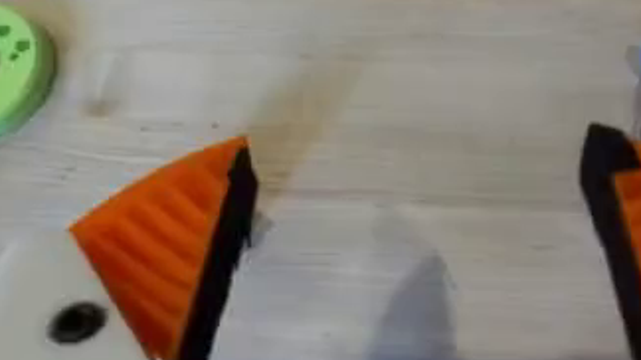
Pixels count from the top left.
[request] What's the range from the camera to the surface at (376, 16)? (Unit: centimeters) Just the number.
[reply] 48.0
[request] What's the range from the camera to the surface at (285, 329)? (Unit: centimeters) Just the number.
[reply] 42.9
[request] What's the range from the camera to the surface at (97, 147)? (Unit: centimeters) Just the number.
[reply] 48.7
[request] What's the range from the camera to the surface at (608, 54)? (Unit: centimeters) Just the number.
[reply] 44.2
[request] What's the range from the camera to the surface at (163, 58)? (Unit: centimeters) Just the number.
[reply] 49.9
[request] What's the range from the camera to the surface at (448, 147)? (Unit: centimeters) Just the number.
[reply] 44.4
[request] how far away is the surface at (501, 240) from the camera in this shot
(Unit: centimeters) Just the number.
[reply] 42.0
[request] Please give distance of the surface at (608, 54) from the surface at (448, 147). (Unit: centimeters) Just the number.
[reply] 12.0
